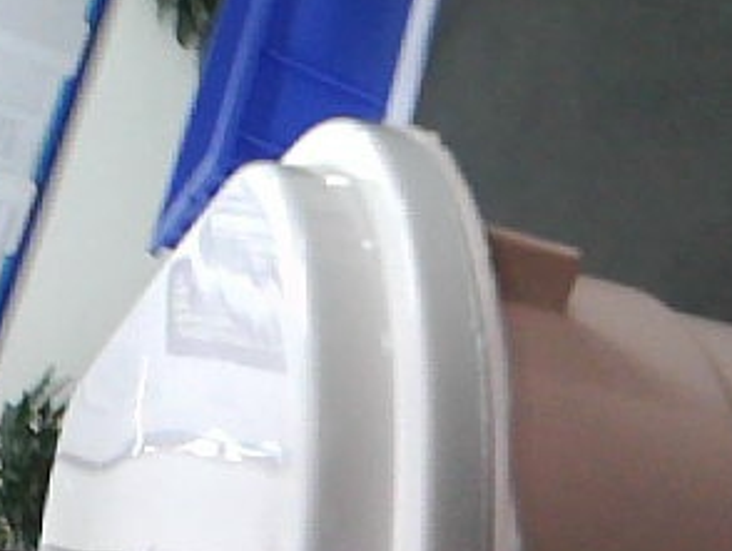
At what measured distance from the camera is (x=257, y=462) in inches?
4.77

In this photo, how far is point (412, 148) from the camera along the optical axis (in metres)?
0.138

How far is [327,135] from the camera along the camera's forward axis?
0.147 meters

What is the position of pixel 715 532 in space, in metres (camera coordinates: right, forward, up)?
(0.046, 0.161, -0.034)

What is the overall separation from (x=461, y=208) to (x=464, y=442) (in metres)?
0.029

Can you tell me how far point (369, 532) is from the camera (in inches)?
4.21

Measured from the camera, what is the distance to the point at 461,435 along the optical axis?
110 mm

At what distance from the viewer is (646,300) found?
0.611ft

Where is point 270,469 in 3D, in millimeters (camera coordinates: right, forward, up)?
(-9, 117, -19)

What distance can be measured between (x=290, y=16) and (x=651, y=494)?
3.181 feet

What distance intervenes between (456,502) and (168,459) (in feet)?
0.179

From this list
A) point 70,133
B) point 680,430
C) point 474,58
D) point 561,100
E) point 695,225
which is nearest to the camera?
point 680,430

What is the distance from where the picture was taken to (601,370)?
0.164 metres

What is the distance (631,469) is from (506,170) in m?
0.608

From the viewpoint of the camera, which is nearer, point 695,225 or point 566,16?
point 695,225

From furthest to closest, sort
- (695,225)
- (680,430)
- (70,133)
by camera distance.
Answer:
(70,133) > (695,225) > (680,430)

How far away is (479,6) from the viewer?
3.028 ft

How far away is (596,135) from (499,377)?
1.796 ft

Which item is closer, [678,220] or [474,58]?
[678,220]

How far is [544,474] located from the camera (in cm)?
15.4

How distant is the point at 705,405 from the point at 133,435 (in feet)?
0.261

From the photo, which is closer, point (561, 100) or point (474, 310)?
point (474, 310)

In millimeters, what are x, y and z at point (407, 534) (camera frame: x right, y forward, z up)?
(4, 106, -23)
